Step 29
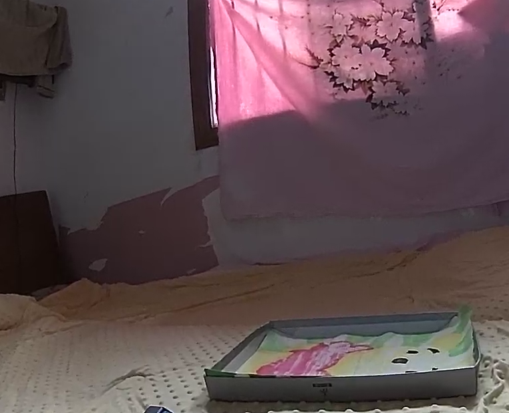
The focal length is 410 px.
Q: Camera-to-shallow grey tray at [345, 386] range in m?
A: 0.42 m.
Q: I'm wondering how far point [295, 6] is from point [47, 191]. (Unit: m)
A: 1.43 m.
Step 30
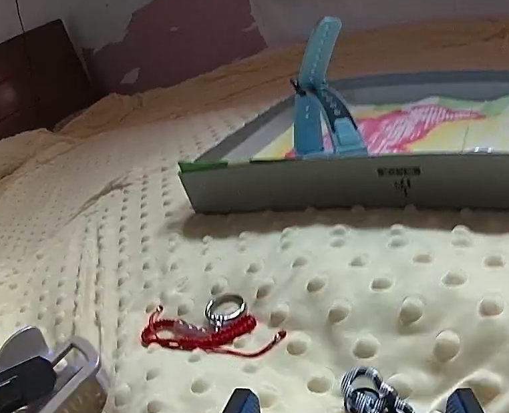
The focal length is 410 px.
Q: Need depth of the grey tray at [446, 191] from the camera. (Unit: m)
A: 0.20 m.
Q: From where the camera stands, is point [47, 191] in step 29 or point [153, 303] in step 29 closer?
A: Point [153, 303] in step 29.
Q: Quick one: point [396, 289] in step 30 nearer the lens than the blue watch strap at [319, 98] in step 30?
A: Yes.
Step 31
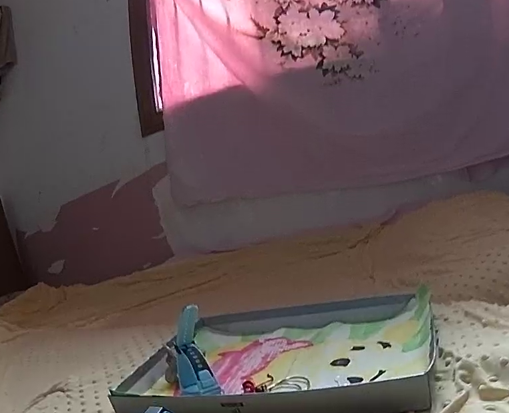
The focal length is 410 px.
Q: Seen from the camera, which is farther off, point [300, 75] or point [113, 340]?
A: Point [300, 75].
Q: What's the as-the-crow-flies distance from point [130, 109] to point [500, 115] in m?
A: 1.26 m.
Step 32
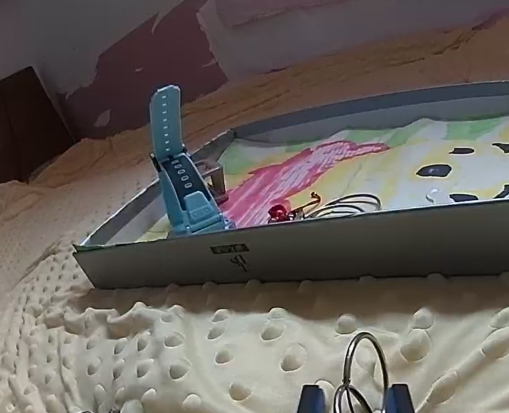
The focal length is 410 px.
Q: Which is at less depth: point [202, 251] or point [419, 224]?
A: Point [419, 224].
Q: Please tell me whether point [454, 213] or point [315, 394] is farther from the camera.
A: Point [454, 213].
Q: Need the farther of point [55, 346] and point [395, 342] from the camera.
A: Point [55, 346].
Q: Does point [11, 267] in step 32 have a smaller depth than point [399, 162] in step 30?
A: No.
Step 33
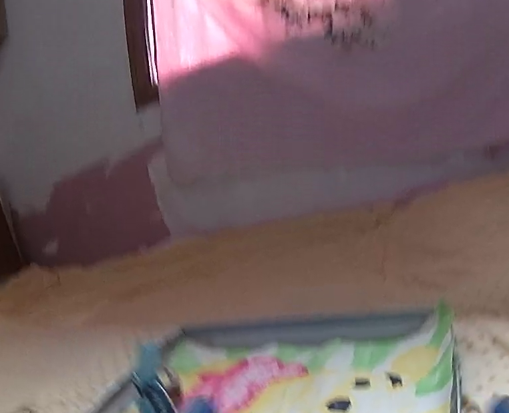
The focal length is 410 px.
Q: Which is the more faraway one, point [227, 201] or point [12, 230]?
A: Point [12, 230].
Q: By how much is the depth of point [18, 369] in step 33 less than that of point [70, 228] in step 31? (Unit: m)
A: 1.06 m.
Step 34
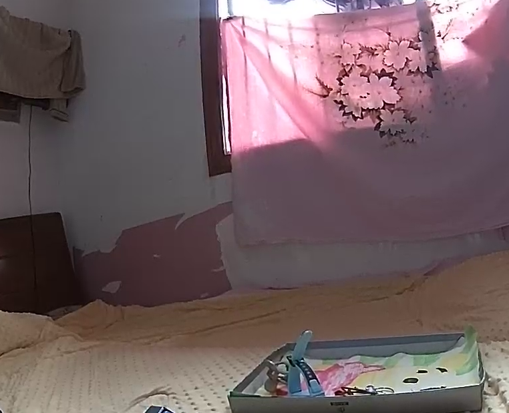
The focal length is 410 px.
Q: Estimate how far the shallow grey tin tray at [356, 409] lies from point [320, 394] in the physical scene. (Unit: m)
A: 0.06 m.
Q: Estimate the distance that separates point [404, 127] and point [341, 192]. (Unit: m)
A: 0.32 m.
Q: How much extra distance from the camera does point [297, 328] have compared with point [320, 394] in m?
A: 0.62 m.
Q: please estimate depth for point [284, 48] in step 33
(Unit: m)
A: 1.15 m.
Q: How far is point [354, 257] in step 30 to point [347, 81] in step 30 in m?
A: 0.32 m.
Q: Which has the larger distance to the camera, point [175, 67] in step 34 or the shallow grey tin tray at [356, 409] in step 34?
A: Point [175, 67] in step 34.
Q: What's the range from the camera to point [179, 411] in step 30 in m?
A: 0.14 m.
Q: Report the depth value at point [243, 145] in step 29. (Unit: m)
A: 1.51 m.
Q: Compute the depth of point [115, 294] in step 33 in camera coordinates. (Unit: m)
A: 1.12 m.
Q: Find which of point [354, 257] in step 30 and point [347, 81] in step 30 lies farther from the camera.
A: Point [347, 81] in step 30.
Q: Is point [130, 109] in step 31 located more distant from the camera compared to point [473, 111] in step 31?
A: Yes.
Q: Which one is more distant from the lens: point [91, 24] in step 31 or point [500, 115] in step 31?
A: Point [91, 24] in step 31.
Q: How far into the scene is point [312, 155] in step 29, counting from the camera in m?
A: 1.41 m.
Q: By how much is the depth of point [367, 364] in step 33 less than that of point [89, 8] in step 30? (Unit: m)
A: 1.14 m.
